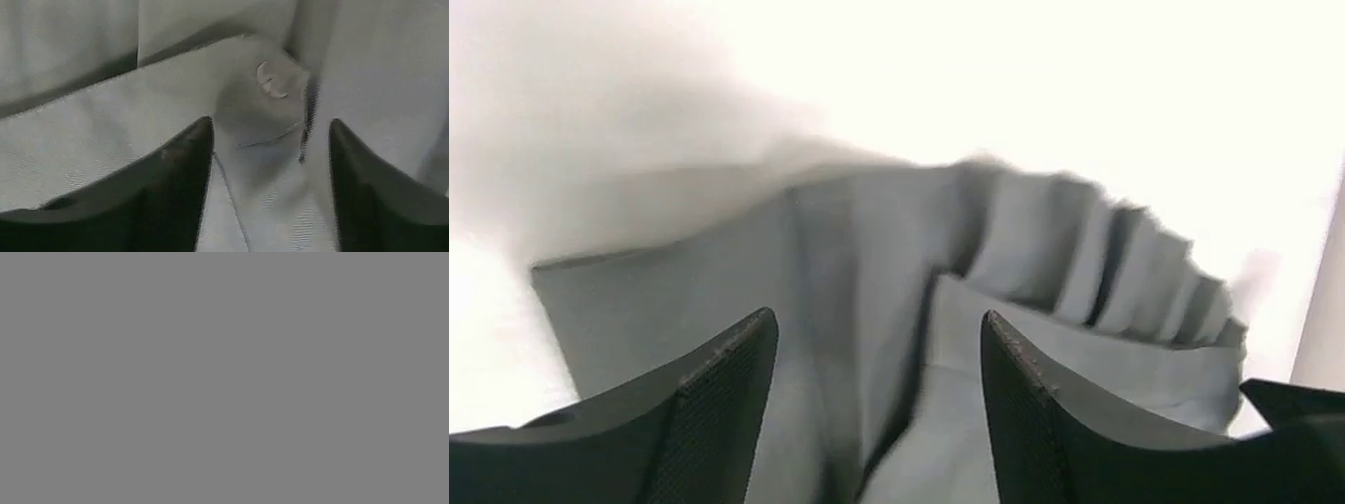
<question>So is the cloth at column 61, row 13 left of the fingers, or right of them?</question>
<answer>left</answer>
<question>How much does the wrist need to advance for the fingertips to be even with the cloth at column 61, row 13 in cm? Round it.</question>
<answer>6 centimeters</answer>
